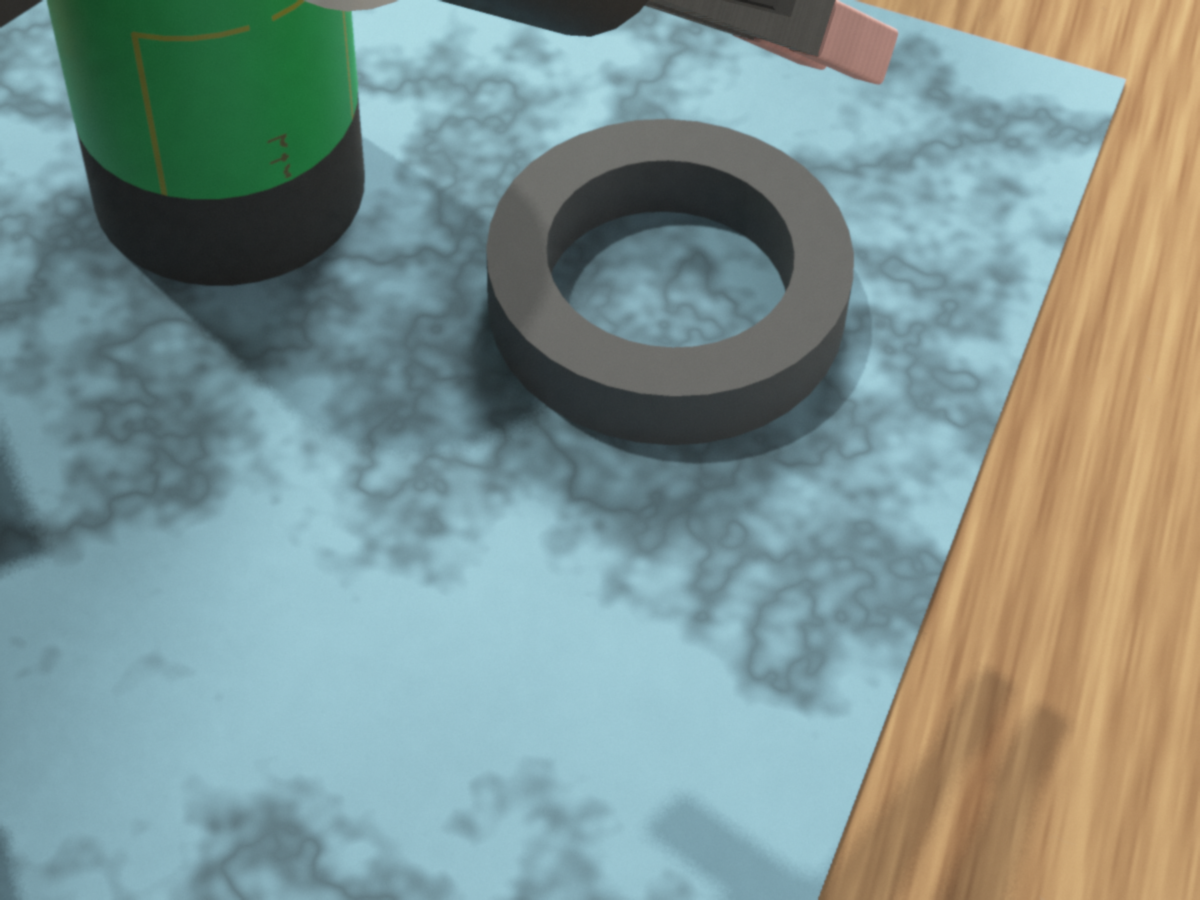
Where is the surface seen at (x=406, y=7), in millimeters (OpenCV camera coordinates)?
(-67, -154, 782)

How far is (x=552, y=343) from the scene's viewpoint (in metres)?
0.663

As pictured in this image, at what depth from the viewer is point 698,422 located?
66.4 cm

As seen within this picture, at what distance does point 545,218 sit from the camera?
69.2 centimetres

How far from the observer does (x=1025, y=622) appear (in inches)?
25.23

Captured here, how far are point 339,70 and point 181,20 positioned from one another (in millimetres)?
66

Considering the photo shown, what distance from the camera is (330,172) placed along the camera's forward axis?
69.1 cm

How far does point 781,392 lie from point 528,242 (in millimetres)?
91

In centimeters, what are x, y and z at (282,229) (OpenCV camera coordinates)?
(-9.8, -6.8, 69.2)

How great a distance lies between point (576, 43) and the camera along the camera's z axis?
2.537ft

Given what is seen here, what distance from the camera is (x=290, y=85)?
0.649 metres

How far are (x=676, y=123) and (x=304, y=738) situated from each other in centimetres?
23.7

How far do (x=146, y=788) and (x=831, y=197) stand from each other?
0.907ft

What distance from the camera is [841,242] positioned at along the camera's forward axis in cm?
69.0

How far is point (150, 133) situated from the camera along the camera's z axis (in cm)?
65.2

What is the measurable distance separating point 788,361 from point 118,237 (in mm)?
215

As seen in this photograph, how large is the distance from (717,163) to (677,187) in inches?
0.67

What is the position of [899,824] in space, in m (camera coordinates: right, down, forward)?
(0.080, 0.100, 0.602)

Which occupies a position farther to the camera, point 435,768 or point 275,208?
point 275,208

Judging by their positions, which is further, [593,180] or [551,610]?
[593,180]
